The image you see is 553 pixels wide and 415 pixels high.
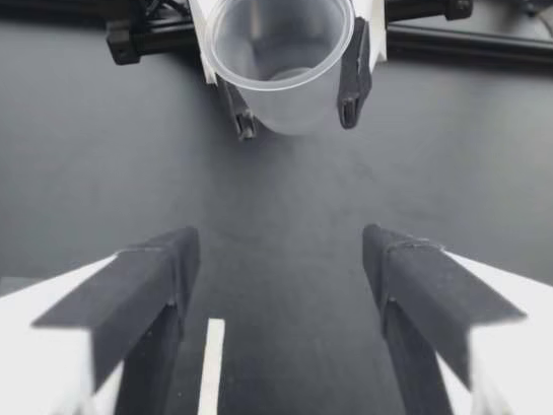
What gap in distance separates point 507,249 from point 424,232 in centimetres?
5.4

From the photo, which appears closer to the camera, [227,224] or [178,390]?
[178,390]

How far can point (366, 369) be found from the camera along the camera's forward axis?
0.336 m

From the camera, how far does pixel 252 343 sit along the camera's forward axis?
13.45 inches

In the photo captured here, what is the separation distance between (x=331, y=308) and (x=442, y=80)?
10.86 inches

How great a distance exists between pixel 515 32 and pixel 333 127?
0.870ft

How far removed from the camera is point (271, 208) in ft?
1.372

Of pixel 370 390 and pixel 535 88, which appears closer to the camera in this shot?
pixel 370 390

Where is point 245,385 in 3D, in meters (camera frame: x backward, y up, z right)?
(-0.323, -0.089, -0.016)

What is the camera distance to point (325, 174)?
0.448m

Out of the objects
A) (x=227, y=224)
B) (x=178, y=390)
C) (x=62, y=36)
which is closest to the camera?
(x=178, y=390)

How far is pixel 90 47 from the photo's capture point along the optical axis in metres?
0.539

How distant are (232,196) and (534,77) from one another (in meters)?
0.316

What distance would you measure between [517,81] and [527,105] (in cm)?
3.6

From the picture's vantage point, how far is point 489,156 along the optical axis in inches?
18.86

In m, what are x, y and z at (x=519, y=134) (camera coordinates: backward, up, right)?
(-0.503, 0.058, 0.190)

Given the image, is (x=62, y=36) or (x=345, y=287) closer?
(x=345, y=287)

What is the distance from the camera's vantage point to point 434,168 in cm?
46.3

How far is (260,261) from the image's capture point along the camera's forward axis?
38.5 cm

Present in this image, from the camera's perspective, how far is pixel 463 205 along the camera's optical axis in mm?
436

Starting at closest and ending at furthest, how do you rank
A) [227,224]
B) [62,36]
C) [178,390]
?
[178,390] < [227,224] < [62,36]

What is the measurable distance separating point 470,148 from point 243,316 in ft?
0.766

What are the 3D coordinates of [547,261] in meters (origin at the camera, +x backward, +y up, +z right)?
(-0.405, -0.034, 0.171)
